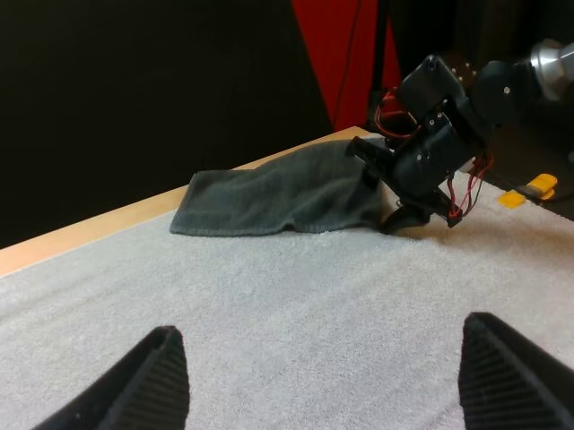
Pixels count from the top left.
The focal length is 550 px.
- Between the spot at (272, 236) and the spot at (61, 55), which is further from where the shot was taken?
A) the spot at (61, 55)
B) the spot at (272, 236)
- A
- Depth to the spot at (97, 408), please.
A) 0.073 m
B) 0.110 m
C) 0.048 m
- A
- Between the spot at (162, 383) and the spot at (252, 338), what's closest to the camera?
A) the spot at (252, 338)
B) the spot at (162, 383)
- B
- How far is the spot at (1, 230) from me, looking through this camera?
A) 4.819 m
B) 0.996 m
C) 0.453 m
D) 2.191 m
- B
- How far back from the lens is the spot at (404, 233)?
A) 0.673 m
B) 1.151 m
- A
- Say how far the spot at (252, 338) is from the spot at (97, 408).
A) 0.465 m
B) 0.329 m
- A
